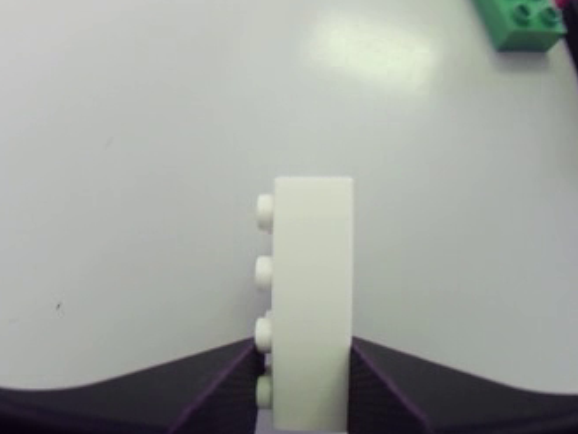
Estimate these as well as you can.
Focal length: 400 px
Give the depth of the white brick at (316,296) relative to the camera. About 4.2 inches from the camera.
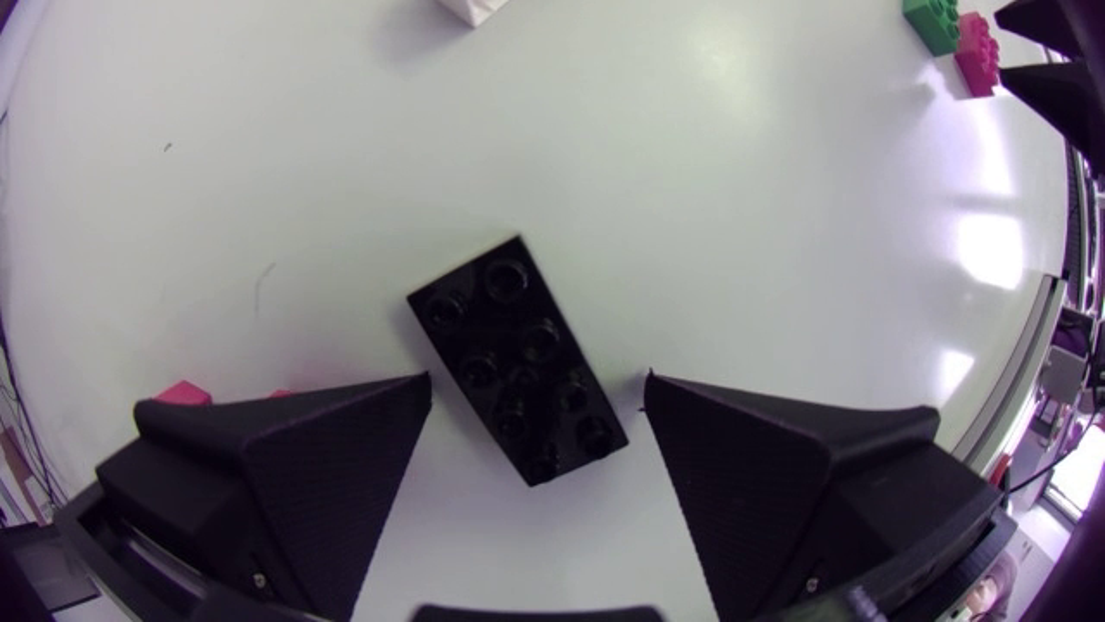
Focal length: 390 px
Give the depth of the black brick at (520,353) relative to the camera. About 4.2 inches from the camera.
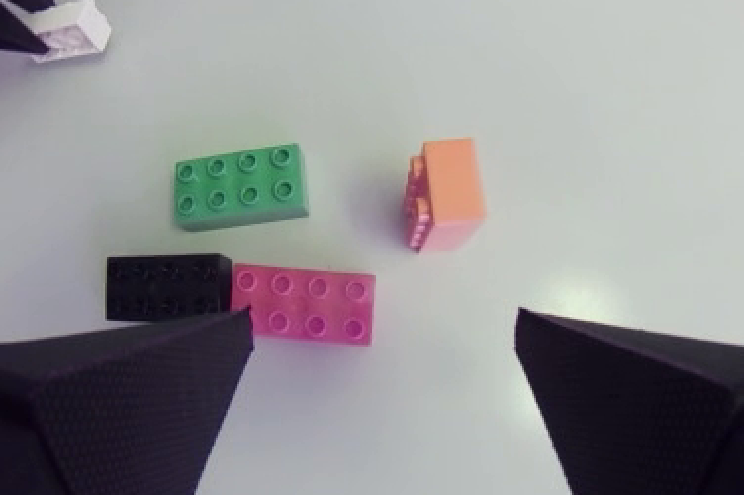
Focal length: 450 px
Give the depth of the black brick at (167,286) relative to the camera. About 7.4 inches from the camera.
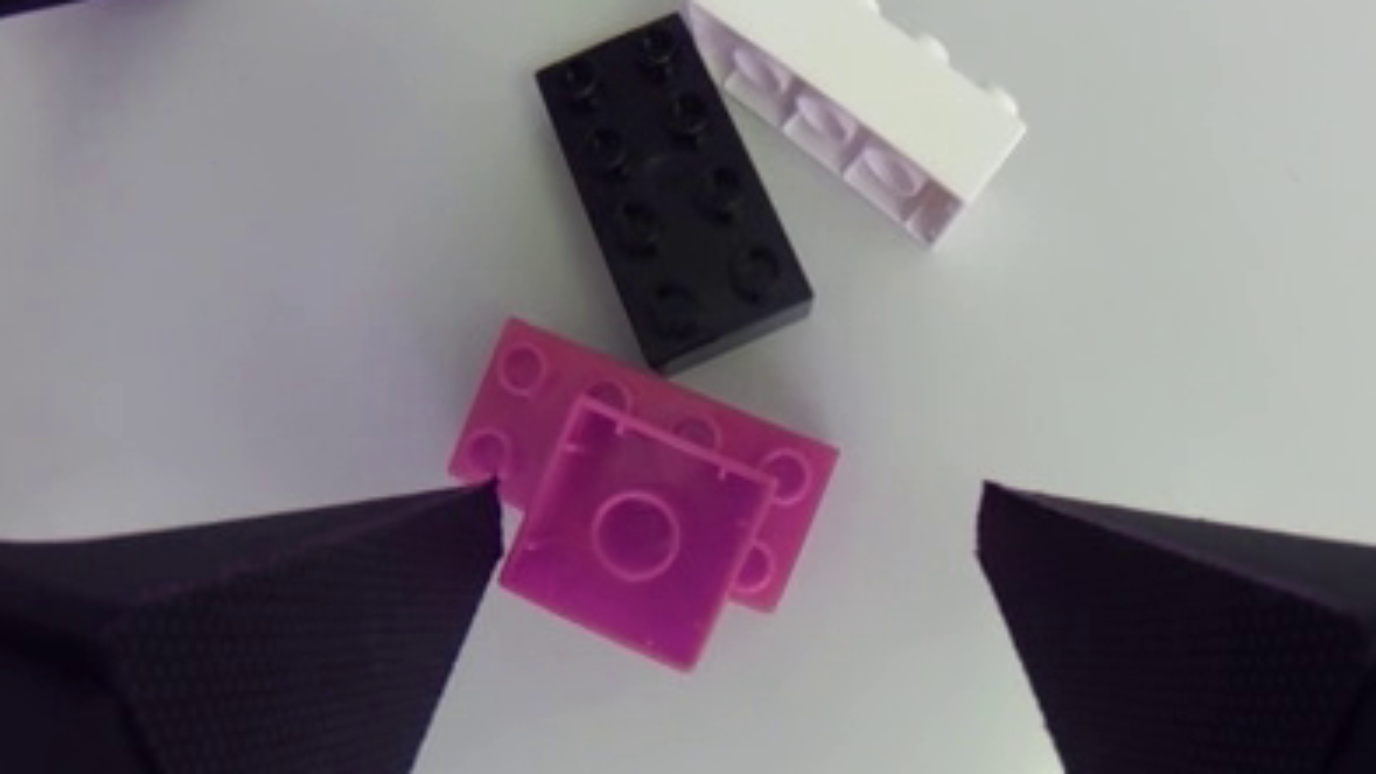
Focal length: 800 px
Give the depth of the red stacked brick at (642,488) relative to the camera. About 4.4 inches from the camera.
